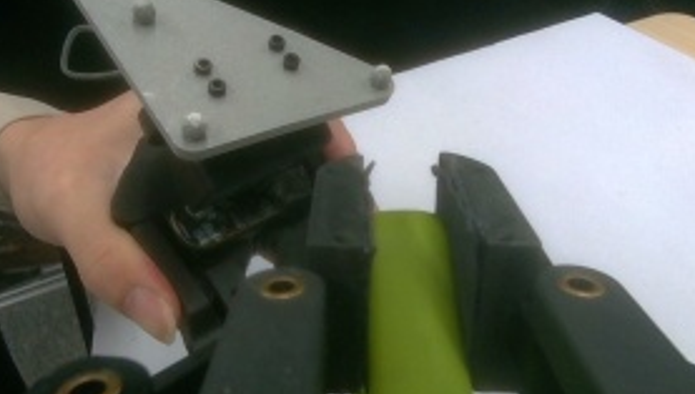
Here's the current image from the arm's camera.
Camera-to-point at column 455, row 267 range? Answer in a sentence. In this image, the depth of the point at column 455, row 267 is roughly 9.1 cm.
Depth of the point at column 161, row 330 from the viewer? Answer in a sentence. In this image, the depth of the point at column 161, row 330 is roughly 15.2 cm.
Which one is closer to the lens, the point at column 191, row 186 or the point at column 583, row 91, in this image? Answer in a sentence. Of the point at column 583, row 91 and the point at column 191, row 186, the one nearer the lens is the point at column 191, row 186.
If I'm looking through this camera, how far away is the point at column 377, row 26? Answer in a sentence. Seen from the camera, the point at column 377, row 26 lies at a depth of 102.7 cm.
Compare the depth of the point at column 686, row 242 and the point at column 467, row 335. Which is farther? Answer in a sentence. Comparing the point at column 686, row 242 with the point at column 467, row 335, the object at greater depth is the point at column 686, row 242.
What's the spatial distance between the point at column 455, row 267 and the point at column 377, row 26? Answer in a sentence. The real-world distance between the point at column 455, row 267 and the point at column 377, row 26 is approximately 99.7 cm.
